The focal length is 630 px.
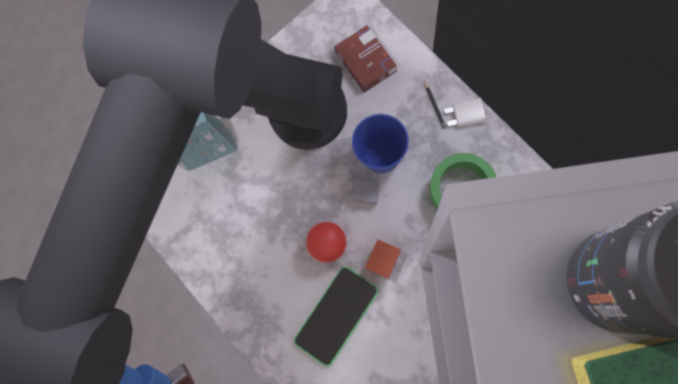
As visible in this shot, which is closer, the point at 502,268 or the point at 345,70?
the point at 502,268

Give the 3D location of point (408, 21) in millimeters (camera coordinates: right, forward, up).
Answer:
(230, 2089, 569)

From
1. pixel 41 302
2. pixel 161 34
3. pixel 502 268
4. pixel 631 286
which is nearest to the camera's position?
pixel 631 286

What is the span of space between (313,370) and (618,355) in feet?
2.267

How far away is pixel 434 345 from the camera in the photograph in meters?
0.959

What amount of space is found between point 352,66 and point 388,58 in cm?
6.0

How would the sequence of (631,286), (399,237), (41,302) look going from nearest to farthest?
1. (631,286)
2. (41,302)
3. (399,237)

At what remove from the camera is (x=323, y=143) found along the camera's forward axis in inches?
40.66

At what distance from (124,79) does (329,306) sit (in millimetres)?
588

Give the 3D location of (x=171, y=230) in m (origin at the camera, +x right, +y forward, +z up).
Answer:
(-0.281, 1.051, -0.065)

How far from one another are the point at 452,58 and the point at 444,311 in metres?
1.262

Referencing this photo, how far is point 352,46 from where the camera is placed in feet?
3.451

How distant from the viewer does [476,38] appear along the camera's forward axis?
5.186ft

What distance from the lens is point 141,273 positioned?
201.7cm

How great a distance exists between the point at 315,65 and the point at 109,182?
483mm

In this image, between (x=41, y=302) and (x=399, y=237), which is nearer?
(x=41, y=302)

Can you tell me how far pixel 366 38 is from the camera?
3.451 feet

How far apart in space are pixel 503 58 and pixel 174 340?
1286 mm

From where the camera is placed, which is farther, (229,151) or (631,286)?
(229,151)

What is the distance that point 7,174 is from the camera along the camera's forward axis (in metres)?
2.126

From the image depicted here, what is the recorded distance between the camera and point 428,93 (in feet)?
3.435

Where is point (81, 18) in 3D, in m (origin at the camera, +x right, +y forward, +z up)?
(-0.908, 2.209, 0.613)

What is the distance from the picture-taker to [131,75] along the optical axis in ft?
1.616
